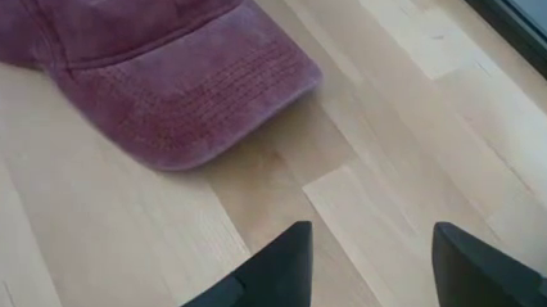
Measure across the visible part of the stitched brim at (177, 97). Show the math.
True size ≈ 13.1 cm
Edges: (98, 127), (301, 52)
Size in pixels = √((301 - 98)² + (127 - 52)²) = 216 px
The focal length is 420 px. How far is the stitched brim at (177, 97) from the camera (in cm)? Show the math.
Depth = focal length · true size / size in pixels = 420 · 13.1 / 216 = 25.5 cm
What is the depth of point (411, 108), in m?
0.32
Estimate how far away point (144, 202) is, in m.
0.24
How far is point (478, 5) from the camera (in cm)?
38.5
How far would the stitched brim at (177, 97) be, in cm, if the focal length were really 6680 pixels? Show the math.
Depth = focal length · true size / size in pixels = 6680 · 13.1 / 216 = 405.1 cm
